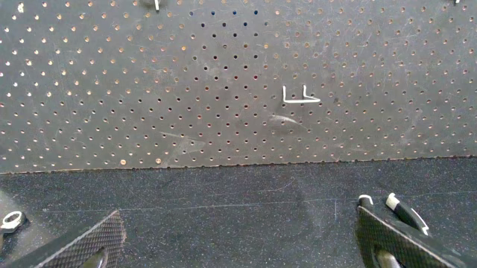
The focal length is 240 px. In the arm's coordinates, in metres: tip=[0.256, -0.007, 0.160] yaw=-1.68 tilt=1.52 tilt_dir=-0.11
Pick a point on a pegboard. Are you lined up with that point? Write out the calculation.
Pegboard: at (141, 88)
Where the gripper would land if it went straight down: below the picture
Gap right in the picture ≈ -0.135 m
Gap up in the picture ≈ 0.233 m
Picture right, in the arm's axes = (cos(yaw), sin(yaw)) = (cos(-1.68), sin(-1.68)) = (-0.109, -0.994)
Picture up, in the arm's axes = (-sin(yaw), cos(yaw)) = (0.994, -0.109)
Move = gap right × picture right + gap up × picture up = -0.135 × (-0.109, -0.994) + 0.233 × (0.994, -0.109) = (0.246, 0.109) m
New position = tip + move = (0.256, -0.007) + (0.246, 0.109) = (0.502, 0.102) m
Length of the move = √(0.246² + 0.109²) = 0.269 m
Lined up (within 0.02 m)? 0.269 ≥ 0.02, so no
